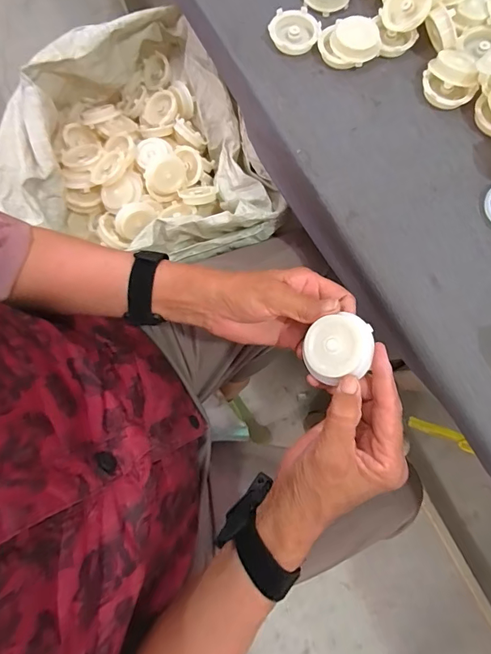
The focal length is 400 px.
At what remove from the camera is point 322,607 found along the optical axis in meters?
1.029

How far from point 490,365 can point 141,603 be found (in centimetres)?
37.1

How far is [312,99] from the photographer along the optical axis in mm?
411

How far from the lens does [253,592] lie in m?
0.330

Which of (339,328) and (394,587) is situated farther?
(394,587)

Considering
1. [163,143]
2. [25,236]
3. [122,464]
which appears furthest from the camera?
[163,143]

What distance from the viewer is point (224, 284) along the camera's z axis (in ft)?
1.124

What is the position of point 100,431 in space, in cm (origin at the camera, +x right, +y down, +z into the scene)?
(-10.0, 6.6, 31.5)

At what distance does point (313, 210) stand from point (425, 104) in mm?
181

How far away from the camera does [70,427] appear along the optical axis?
27.4cm

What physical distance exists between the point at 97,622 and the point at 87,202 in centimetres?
47.8

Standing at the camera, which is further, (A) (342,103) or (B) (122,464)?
(A) (342,103)

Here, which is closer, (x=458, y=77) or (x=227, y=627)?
(x=227, y=627)

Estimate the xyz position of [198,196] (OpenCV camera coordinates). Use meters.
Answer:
(-0.063, -0.199, 0.558)

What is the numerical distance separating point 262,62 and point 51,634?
50.8 centimetres

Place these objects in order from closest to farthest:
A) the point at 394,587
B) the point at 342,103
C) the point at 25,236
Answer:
the point at 25,236 < the point at 342,103 < the point at 394,587

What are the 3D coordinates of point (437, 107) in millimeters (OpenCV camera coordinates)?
(219, -251, 392)

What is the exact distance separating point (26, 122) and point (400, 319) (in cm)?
51.4

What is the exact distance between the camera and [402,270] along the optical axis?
385 mm

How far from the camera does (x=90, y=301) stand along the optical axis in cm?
37.4

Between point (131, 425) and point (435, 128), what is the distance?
42.4cm

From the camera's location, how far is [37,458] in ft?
0.804

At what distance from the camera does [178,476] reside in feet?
1.368
